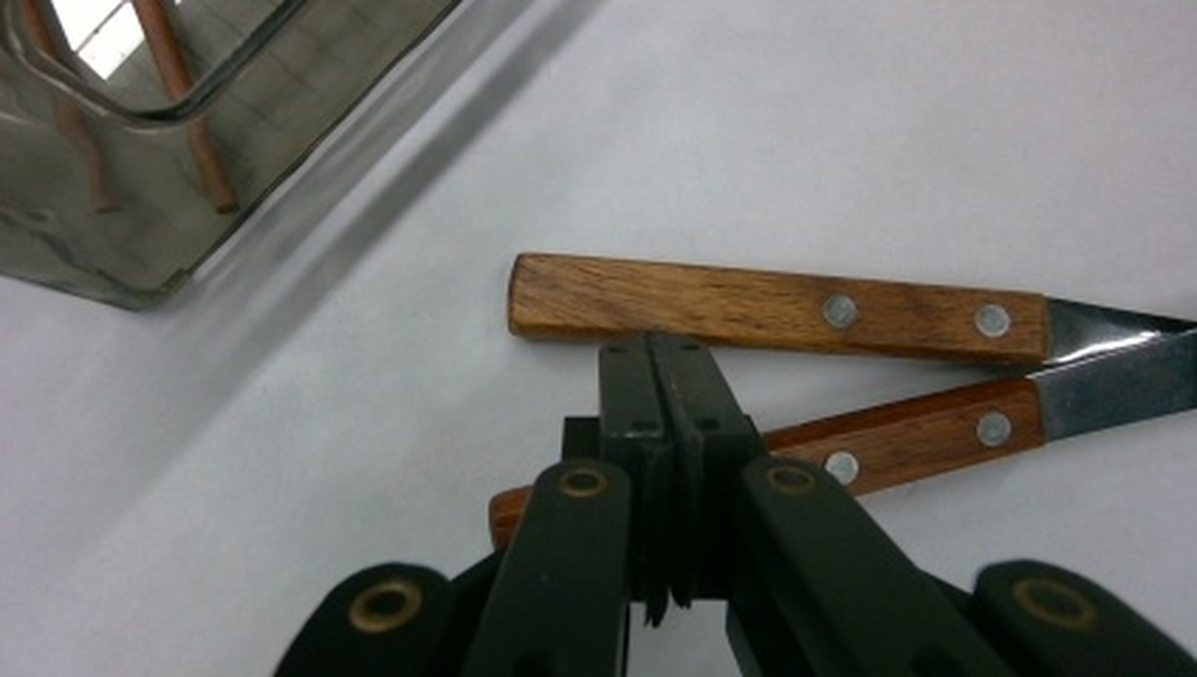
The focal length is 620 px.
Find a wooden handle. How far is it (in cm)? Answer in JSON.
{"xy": [580, 297], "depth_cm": 11.5}
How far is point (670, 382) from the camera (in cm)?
8.4
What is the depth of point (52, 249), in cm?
9.8
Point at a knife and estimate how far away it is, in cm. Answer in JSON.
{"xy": [887, 444], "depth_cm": 10.7}
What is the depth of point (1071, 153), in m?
0.127
